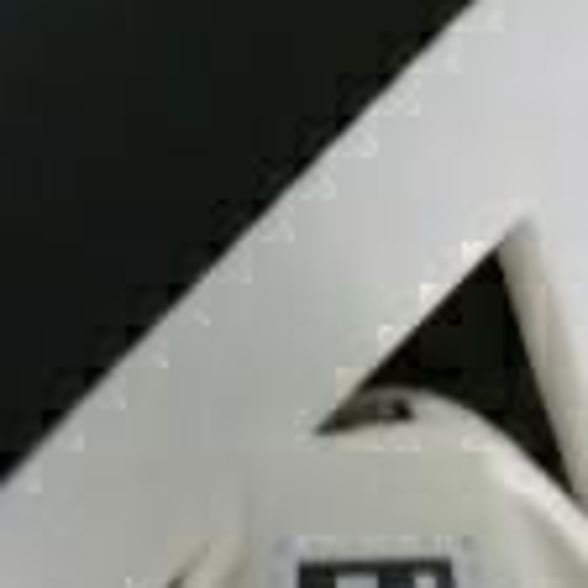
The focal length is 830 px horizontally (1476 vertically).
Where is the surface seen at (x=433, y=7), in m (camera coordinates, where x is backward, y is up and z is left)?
(-0.157, 0.030, -0.026)

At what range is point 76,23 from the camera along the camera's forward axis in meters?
0.157

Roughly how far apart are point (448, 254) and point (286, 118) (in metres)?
0.041

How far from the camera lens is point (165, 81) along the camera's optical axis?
157 millimetres

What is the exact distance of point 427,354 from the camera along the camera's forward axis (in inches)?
6.22

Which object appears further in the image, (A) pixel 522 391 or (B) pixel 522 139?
(A) pixel 522 391

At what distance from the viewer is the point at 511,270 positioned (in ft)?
0.492

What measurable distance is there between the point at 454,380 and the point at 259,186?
4.3cm

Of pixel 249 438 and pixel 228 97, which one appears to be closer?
pixel 249 438

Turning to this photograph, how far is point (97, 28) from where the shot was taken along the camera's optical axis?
0.515 feet

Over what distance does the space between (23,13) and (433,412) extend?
3.35 inches

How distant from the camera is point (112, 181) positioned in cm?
15.7

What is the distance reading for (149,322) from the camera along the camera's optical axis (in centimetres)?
15.8

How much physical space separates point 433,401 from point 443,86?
3.4 cm

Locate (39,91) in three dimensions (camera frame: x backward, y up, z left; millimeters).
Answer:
(-157, 21, 47)

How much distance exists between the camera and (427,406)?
0.472ft

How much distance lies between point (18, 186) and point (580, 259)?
0.100m

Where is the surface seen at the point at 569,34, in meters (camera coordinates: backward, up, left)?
(-0.129, 0.023, -0.043)

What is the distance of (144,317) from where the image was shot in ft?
0.518

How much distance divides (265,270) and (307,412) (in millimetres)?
14

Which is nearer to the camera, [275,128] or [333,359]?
[333,359]
